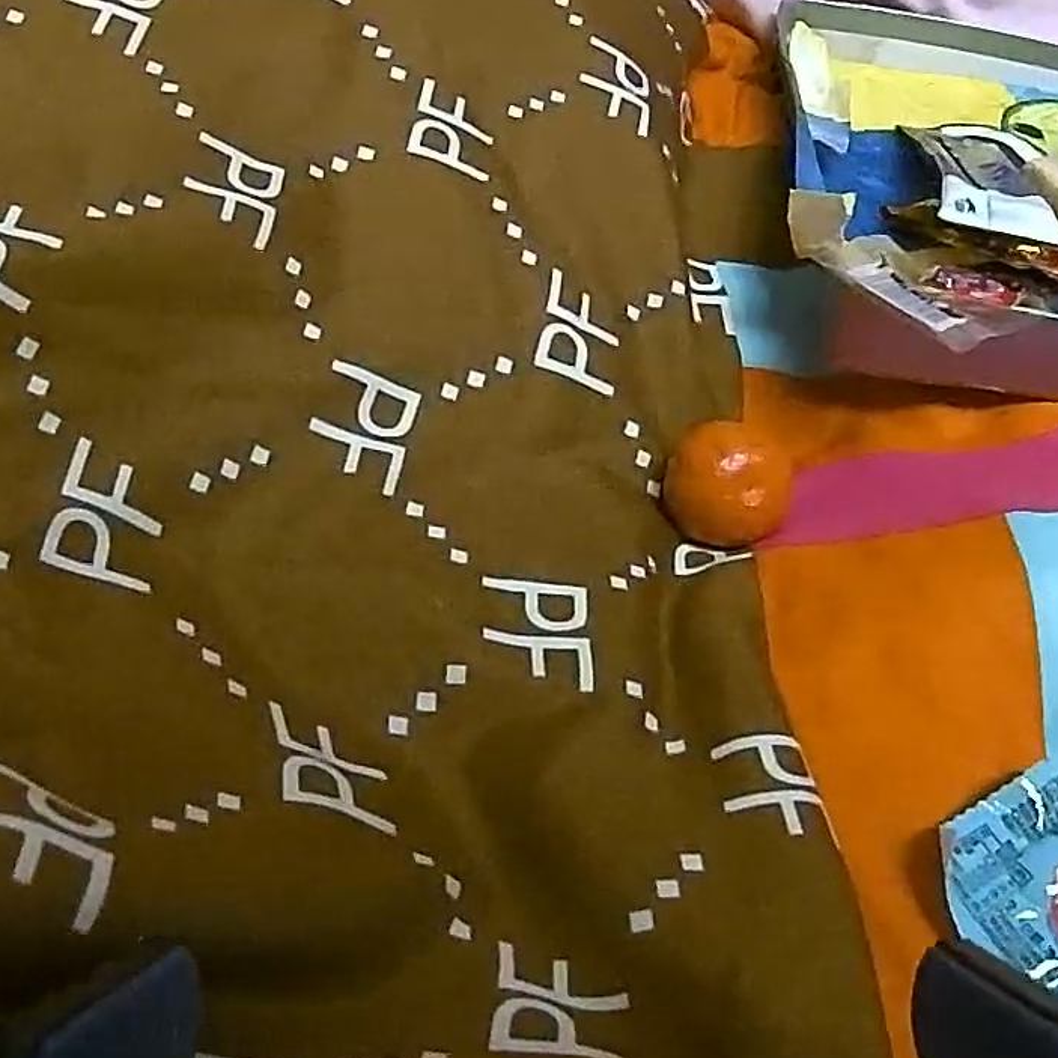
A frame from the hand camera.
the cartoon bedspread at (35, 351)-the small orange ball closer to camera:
The cartoon bedspread
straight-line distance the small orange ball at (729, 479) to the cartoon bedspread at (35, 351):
7 inches
